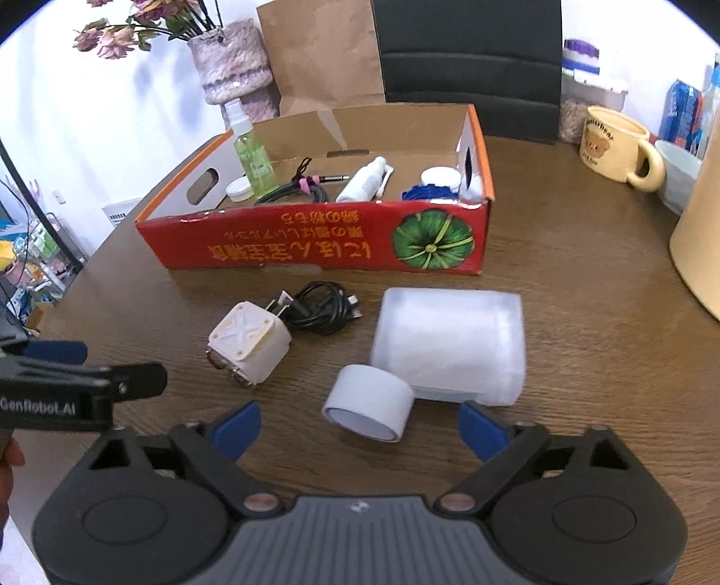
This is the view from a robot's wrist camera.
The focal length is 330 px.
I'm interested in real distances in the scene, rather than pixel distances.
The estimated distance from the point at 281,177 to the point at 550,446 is 42.5 cm.
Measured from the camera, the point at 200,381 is 23.4 cm away.
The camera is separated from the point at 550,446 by 7.7 cm.
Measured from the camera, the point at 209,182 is 36.8 cm away.
